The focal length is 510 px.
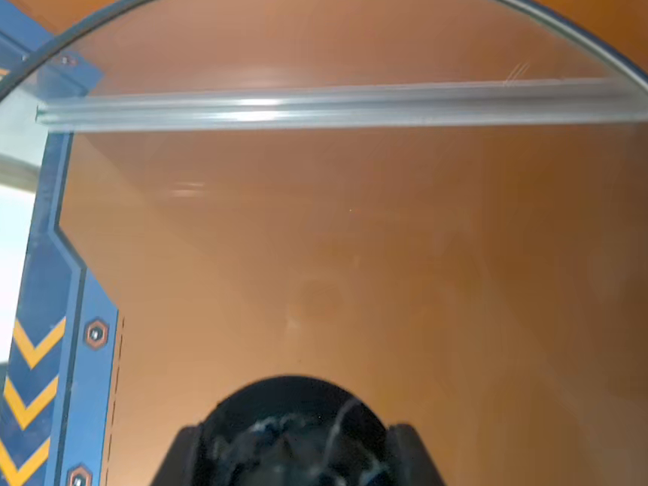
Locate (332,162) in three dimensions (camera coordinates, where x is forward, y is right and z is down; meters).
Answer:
(0.771, 0.011, -0.118)

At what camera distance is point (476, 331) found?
72.0 centimetres

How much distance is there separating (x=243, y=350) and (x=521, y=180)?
461 mm

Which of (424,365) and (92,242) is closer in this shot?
(424,365)

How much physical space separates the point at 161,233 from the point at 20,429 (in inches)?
14.18

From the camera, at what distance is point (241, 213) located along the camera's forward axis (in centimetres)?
78.9

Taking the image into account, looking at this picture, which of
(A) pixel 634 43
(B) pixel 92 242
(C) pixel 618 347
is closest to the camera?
(A) pixel 634 43

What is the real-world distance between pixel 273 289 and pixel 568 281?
0.406m

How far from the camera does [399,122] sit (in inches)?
29.92

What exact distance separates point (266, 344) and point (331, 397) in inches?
26.94

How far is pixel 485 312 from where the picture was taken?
720 mm

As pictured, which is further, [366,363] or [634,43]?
[366,363]

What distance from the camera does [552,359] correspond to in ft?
2.298

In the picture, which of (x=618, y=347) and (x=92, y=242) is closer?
(x=618, y=347)

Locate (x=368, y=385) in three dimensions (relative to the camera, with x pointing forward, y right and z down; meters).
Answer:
(0.737, 0.059, 0.178)

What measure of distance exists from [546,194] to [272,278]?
0.406m

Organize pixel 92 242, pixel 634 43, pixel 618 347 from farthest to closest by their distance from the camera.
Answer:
pixel 92 242
pixel 618 347
pixel 634 43

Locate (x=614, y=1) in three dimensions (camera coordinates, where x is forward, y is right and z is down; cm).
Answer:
(49.4, 28.9, -22.5)

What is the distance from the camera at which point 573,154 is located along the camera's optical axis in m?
0.716

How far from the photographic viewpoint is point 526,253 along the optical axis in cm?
71.7

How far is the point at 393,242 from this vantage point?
0.746m

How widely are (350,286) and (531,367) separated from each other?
0.255 m

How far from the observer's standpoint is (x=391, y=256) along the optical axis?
74.5cm
